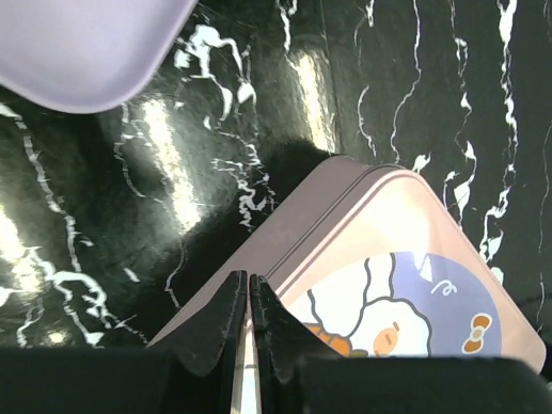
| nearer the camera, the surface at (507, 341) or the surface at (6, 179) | surface at (6, 179) |
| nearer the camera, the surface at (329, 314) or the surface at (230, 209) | surface at (329, 314) |
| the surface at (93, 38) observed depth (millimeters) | 169 |
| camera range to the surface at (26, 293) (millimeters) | 188 |
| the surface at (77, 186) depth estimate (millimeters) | 185 |
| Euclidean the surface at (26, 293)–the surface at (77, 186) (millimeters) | 58 |
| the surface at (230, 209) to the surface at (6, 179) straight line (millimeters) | 104 |
